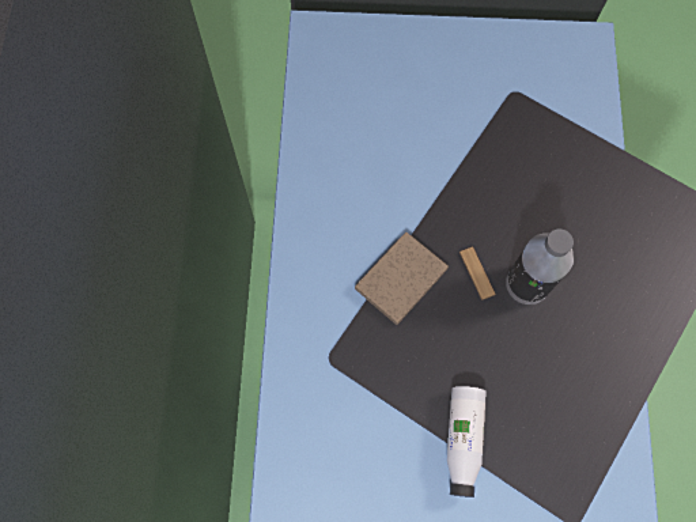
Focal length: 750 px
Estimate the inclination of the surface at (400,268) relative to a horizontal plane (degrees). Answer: 0
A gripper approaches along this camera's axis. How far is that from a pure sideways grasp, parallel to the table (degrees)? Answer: 71
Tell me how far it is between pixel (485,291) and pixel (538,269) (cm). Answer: 12.3
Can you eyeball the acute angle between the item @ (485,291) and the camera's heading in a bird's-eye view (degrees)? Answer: 22
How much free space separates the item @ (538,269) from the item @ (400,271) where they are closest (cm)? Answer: 8.1
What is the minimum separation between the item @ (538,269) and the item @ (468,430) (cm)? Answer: 13.7
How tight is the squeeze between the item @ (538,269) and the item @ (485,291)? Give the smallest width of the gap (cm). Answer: 2.0
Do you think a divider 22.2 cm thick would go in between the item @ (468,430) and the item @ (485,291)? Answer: no
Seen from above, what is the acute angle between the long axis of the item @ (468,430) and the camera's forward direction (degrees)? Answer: 6
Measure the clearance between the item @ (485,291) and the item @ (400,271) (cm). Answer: 2.6
